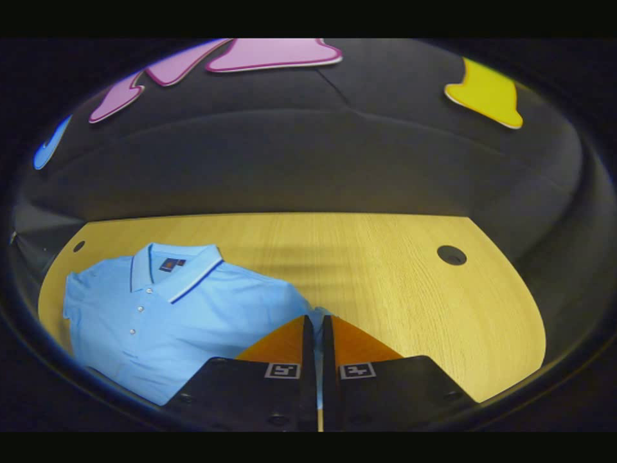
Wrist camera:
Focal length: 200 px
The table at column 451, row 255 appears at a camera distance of 28.1 cm.
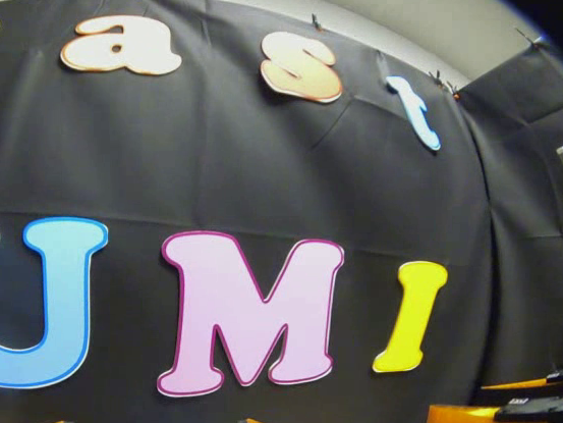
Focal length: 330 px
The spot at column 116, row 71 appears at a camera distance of 53.2 cm.
